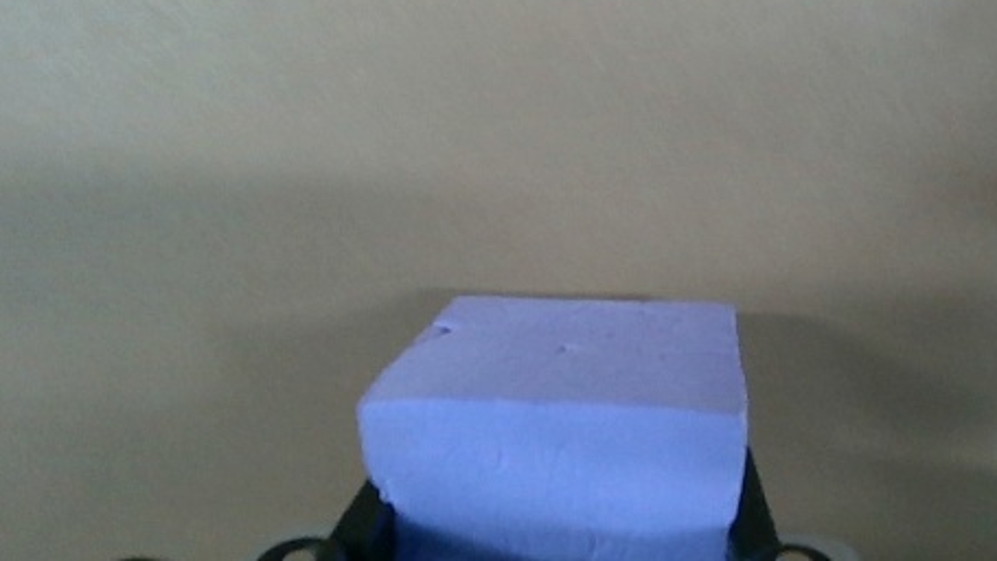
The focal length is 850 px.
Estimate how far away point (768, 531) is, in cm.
12.7
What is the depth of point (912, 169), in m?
0.208
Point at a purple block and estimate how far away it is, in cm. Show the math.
Pixel: (555, 443)
Edges: (391, 501), (737, 501)
Apparent size = 737 - 391 = 346 px
Physical size ≈ 5.3 cm
Distance from the camera = focal length · physical size / apparent size = 850 · 5.3 / 346 = 13.0 cm
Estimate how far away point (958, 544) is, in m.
0.214
